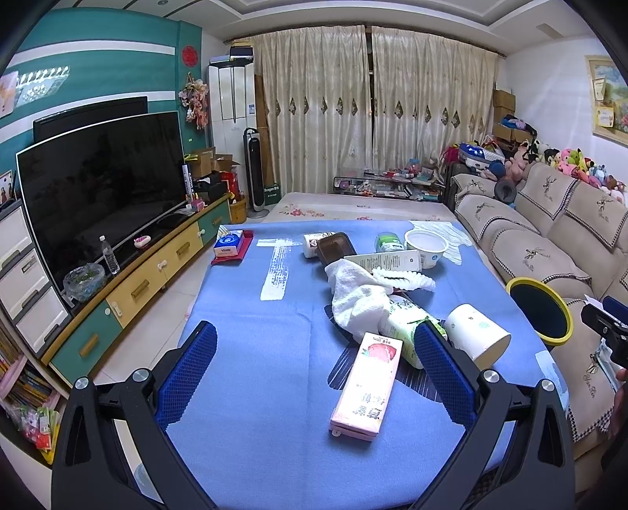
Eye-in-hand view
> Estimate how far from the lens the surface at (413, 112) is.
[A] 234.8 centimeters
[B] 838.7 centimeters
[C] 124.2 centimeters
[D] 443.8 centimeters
A
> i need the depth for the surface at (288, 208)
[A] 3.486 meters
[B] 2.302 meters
B
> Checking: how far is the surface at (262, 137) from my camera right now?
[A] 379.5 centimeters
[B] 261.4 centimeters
B
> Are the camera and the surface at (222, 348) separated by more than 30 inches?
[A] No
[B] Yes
A
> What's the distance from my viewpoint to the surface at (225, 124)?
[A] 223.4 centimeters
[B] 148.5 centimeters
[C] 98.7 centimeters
A
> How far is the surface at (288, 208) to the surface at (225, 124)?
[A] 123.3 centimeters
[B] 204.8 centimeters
A
